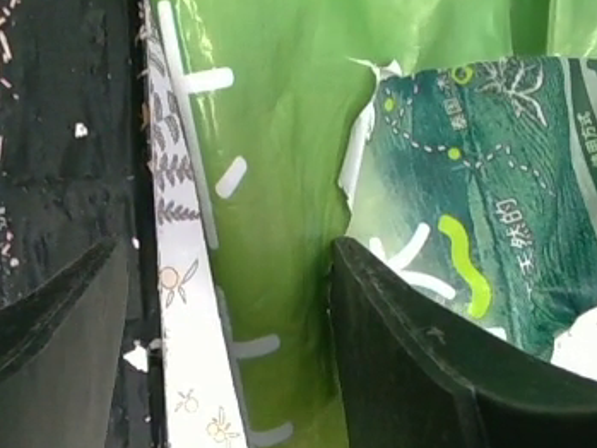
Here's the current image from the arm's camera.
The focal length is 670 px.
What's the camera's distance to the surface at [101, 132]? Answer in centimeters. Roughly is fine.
27 cm

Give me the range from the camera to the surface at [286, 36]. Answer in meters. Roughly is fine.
0.11 m

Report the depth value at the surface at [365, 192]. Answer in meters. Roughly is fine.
0.16 m

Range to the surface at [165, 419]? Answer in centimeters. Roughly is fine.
28 cm

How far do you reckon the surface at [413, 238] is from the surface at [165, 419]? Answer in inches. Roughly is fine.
6 in

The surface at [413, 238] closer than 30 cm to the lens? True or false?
true

